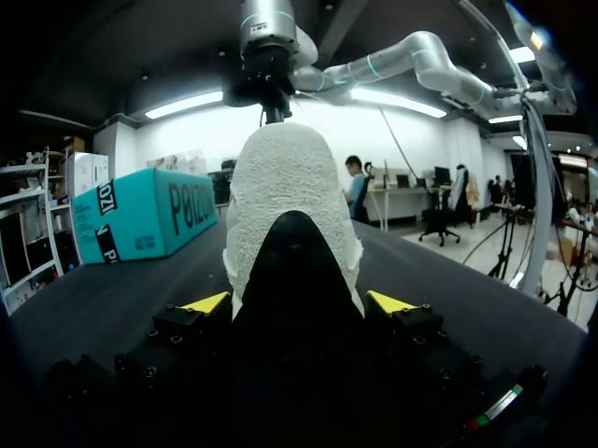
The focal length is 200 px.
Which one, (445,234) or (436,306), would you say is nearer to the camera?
(436,306)

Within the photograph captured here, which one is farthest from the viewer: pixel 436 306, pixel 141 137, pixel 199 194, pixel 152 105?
pixel 141 137

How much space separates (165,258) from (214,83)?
3196mm

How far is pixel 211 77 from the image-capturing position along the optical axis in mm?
2182

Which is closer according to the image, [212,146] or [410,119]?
[212,146]

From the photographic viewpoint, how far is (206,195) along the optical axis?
21.52 inches

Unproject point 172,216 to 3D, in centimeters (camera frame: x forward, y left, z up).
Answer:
(32.1, 24.3, 2.5)

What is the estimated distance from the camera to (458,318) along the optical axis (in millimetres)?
93

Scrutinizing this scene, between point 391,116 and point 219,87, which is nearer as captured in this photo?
point 219,87

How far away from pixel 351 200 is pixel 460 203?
6.309ft

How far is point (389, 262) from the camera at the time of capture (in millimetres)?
207

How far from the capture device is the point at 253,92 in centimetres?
23.0

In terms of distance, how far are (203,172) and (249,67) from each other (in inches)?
113.42

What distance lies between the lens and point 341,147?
3.185 metres

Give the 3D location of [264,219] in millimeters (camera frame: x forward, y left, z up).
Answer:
(89, 16, 4)

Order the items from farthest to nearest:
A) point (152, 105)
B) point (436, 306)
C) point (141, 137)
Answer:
point (141, 137), point (152, 105), point (436, 306)

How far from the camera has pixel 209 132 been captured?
9.178ft

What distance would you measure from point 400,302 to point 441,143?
5.183m

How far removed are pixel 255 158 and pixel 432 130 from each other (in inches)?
199.13

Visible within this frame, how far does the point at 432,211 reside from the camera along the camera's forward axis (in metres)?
2.448

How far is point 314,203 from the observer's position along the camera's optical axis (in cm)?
9.0

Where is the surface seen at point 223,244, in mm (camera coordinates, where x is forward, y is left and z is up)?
(354, 143, -28)

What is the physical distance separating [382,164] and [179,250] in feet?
12.174
